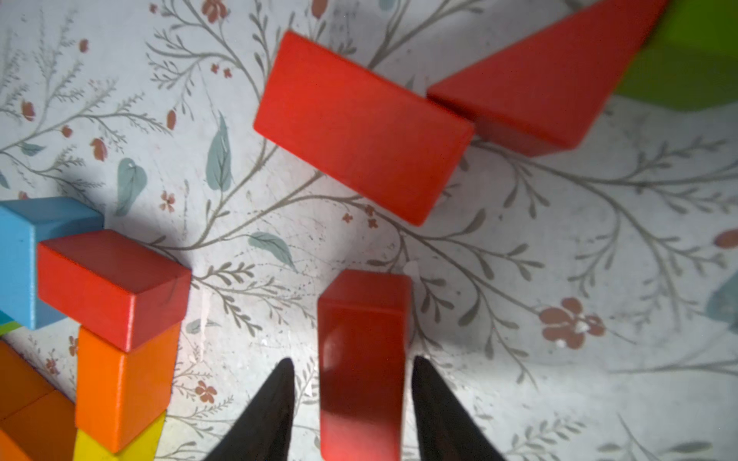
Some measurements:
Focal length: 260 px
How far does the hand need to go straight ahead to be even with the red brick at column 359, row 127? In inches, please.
0.6 inches.

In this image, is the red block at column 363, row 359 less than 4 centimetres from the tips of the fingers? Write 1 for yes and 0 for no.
1

